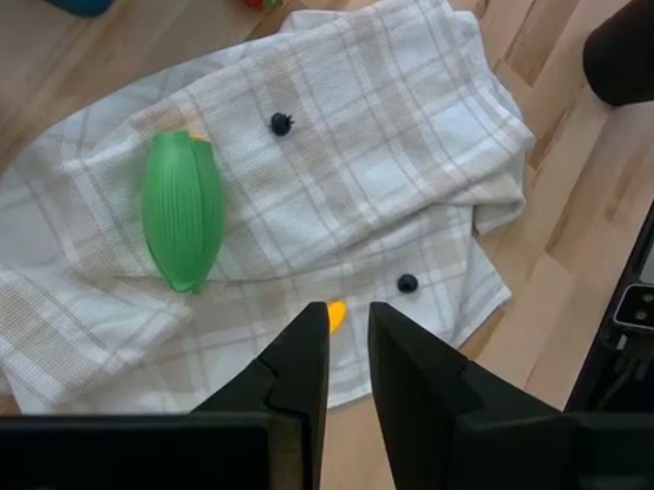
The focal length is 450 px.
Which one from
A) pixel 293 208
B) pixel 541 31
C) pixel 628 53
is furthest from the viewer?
pixel 541 31

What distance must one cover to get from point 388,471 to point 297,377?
1.025 ft

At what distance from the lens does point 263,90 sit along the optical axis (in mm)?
293

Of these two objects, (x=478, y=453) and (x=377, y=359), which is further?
(x=377, y=359)

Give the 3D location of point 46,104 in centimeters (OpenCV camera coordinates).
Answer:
(-17.2, -8.6, 26.9)

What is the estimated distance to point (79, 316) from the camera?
231 millimetres

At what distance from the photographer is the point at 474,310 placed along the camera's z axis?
37.3cm

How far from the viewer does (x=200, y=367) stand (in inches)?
11.37

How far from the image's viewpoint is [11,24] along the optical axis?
10.42 inches

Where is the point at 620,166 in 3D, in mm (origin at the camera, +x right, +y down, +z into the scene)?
(291, -78, 451)

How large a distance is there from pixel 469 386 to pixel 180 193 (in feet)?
0.670

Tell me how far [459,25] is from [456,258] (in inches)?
7.31

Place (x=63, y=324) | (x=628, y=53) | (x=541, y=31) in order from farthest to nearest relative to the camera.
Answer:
1. (x=541, y=31)
2. (x=628, y=53)
3. (x=63, y=324)

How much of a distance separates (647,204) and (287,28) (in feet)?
1.309

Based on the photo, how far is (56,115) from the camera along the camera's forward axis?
0.270m

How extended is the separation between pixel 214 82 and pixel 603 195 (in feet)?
1.245

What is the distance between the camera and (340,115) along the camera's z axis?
1.049ft

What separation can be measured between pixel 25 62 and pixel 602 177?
0.486 metres

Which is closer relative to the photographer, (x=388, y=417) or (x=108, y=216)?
(x=388, y=417)

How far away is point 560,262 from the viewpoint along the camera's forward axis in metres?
0.416

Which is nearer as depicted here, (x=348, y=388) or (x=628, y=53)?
(x=348, y=388)

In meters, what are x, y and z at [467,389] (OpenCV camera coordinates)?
(0.020, 0.021, 0.065)

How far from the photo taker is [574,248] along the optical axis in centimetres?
42.3
